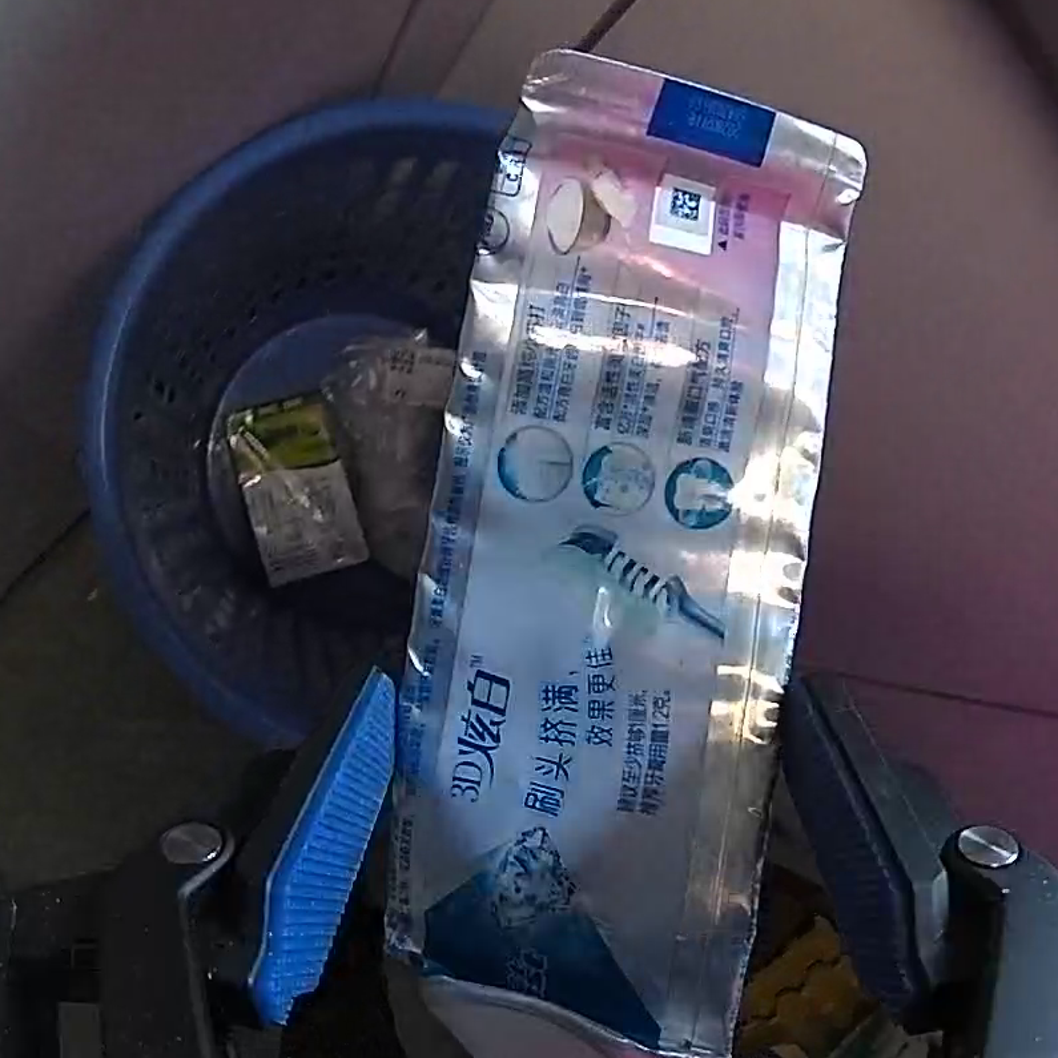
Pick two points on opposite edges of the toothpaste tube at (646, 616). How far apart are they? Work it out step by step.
Physical size: about 5.0 cm
Edges: (417, 583), (793, 638)
Apparent size = sqrt((793 - 417)^2 + (638 - 583)^2) = 380 px
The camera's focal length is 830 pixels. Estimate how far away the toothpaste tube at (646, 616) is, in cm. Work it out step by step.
Distance = focal length * physical size / apparent size = 830 * 5.0 / 380 = 10.9 cm
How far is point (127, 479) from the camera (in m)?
0.207
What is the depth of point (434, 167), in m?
0.265
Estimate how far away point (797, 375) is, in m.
0.110
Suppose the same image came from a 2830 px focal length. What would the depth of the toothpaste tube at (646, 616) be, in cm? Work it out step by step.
Distance = focal length * physical size / apparent size = 2830 * 5.0 / 380 = 37.2 cm
